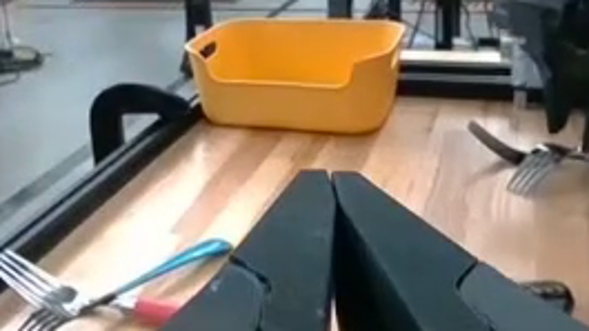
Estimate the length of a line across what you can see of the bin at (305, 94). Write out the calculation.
Actual size ≈ 20.0 cm
Edge pixels: (191, 70), (397, 78)
Size in pixels = √((397 - 191)² + (78 - 70)²) = 206 px
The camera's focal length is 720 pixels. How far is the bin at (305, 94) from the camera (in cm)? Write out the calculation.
Distance from the camera = focal length · actual size / size in pixels = 720 · 20.0 / 206 = 69.9 cm
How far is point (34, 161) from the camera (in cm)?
295.9
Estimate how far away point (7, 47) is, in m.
4.506
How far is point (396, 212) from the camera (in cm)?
8.8
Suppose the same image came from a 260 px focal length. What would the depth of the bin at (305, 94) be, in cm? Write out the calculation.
Distance from the camera = focal length · actual size / size in pixels = 260 · 20.0 / 206 = 25.2 cm
